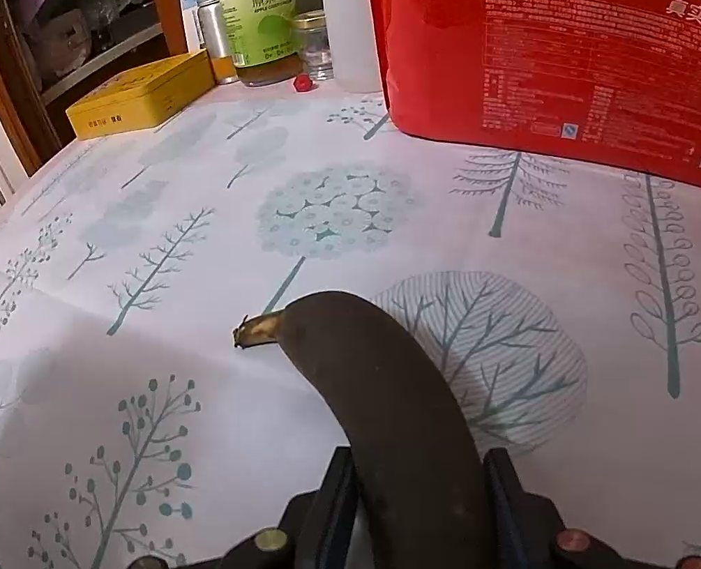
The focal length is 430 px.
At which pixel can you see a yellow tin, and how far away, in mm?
(139,95), 361 mm

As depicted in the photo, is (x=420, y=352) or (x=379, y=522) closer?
(x=379, y=522)

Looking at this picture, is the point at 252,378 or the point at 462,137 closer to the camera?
the point at 252,378

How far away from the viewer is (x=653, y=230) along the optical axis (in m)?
0.18

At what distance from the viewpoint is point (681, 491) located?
95 millimetres

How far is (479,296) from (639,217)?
11.0 cm

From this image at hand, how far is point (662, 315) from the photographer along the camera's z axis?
143mm

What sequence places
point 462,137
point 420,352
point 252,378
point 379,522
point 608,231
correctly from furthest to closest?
point 462,137
point 608,231
point 252,378
point 420,352
point 379,522

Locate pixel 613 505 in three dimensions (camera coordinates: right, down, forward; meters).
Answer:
(0.080, 0.067, 0.100)

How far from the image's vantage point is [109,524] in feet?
0.41

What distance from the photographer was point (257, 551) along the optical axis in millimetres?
69

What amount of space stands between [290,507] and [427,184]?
0.18m

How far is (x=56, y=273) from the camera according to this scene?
0.24 metres

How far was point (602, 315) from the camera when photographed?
149 mm

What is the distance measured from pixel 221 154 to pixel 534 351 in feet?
0.83

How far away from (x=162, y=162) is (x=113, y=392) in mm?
210

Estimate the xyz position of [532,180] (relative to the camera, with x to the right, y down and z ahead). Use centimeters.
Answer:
(9.8, -6.1, 21.7)

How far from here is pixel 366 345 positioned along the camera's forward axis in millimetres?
123
